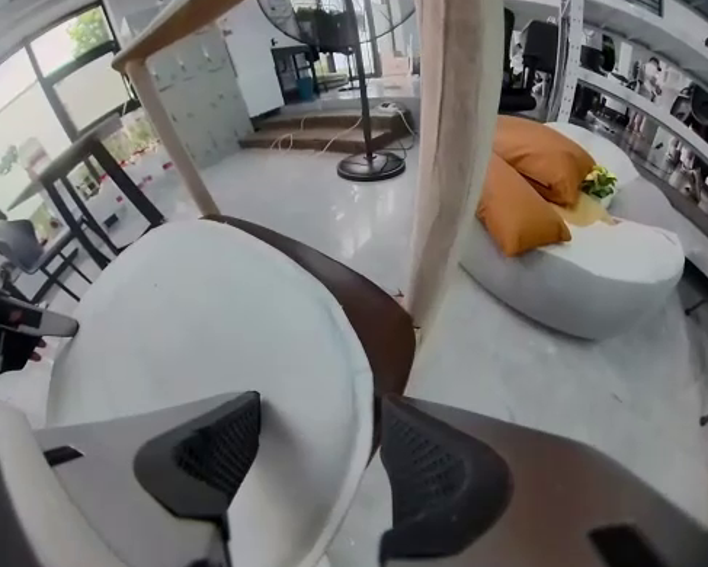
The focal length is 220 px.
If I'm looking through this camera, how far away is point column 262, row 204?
126.0cm.

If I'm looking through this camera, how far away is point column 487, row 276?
66.7cm.

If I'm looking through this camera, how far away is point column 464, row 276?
74.4cm.

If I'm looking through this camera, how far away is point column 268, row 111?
239.1cm.

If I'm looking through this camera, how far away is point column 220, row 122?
201.0cm.

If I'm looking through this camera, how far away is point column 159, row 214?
110.4cm.

